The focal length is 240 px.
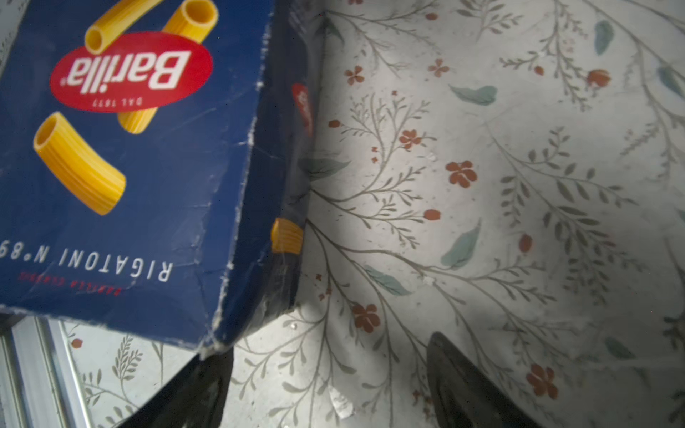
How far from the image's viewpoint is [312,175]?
0.157 m

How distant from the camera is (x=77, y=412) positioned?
154 millimetres

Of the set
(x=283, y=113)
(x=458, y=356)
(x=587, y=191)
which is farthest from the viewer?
(x=587, y=191)

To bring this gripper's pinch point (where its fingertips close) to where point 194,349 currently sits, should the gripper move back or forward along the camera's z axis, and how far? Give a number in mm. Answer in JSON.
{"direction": "back", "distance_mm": 20}

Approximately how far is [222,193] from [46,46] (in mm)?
129

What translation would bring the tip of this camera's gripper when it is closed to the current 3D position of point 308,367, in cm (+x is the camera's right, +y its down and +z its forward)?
(-1.1, 3.3, 4.1)

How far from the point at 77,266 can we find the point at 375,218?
5.30 inches

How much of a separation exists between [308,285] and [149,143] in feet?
0.334

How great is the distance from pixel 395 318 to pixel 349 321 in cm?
2.5

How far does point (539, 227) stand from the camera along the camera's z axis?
0.129 metres

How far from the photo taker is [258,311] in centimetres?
9.2

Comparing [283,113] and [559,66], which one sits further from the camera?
[559,66]

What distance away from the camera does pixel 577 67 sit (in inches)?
5.58

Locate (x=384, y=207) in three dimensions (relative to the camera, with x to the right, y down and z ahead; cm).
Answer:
(3.3, -0.1, 14.5)

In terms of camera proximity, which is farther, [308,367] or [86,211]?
[308,367]

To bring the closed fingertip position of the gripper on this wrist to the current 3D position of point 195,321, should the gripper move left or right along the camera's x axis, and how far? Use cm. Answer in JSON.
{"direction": "left", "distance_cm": 4.1}

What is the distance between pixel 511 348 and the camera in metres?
0.121

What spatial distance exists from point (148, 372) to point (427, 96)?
9.50 inches

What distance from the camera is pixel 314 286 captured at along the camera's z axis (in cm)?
14.3

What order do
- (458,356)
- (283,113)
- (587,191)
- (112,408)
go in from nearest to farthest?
1. (458,356)
2. (283,113)
3. (587,191)
4. (112,408)

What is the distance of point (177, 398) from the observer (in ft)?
0.202

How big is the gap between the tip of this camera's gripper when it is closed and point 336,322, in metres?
0.044

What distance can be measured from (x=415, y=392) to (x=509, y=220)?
10.0cm

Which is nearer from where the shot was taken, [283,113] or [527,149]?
[283,113]

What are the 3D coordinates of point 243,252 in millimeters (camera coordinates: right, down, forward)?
(-30, 14, 83)

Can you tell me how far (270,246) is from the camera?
0.325 feet

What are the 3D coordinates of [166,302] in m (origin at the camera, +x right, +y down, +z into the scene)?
(-0.054, 0.029, 0.079)
